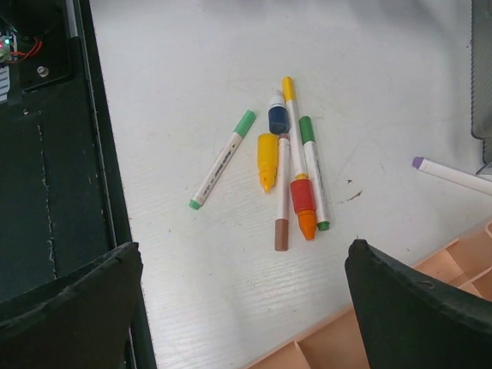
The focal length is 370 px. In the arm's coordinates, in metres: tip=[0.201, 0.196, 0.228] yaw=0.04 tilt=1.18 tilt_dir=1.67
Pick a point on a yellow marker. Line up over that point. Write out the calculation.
Yellow marker: pixel (267, 160)
Spot straight below the gripper: (278, 292)
Error right in the picture ≈ -0.006 m
Error up in the picture ≈ 0.130 m
Picture right, in the arm's axes = (cos(yaw), sin(yaw)) = (cos(0.04), sin(0.04)) = (0.999, 0.040)
Picture up, in the arm's axes = (-sin(yaw), cos(yaw)) = (-0.040, 0.999)
Move = error right · picture right + error up · picture up = -0.006 · (0.999, 0.040) + 0.130 · (-0.040, 0.999) = (-0.011, 0.130) m
Goal = tip + move = (0.201, 0.196) + (-0.011, 0.130) = (0.190, 0.326) m
Distance to move = √((-0.011)² + 0.130²) = 0.130 m
Already lined up (within 0.02 m)? 0.130 ≥ 0.02, so no
